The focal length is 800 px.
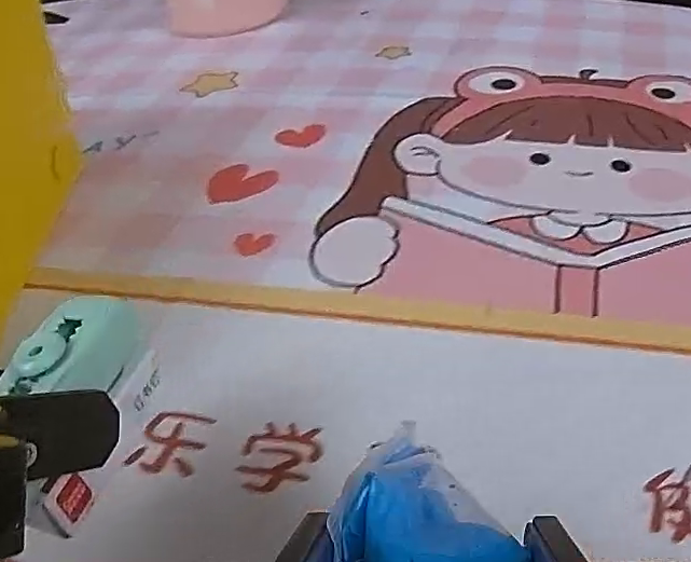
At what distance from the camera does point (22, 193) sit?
32.4 cm

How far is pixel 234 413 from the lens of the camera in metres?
0.251

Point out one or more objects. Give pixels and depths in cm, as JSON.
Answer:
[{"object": "dispenser", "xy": [73, 344], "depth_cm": 18.0}]

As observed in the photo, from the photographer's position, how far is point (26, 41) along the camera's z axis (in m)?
0.328

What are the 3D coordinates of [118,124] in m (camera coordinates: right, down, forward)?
(-0.128, -0.088, 0.433)

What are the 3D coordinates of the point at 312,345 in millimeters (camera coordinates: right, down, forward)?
(-11, 22, 271)

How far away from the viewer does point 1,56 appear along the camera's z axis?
307 millimetres

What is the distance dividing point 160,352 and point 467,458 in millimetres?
116

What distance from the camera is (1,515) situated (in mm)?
111

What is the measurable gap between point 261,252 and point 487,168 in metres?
0.107

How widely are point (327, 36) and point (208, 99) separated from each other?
0.334 ft

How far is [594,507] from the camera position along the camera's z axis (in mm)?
206

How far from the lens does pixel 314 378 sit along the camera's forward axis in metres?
0.259

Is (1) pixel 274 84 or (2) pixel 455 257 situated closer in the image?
(2) pixel 455 257

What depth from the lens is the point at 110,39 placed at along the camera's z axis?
555 mm

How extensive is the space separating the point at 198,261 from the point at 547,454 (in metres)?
0.162

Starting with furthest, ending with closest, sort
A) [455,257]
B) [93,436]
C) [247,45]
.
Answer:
[247,45] > [455,257] > [93,436]

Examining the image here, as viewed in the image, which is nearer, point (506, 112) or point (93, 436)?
point (93, 436)
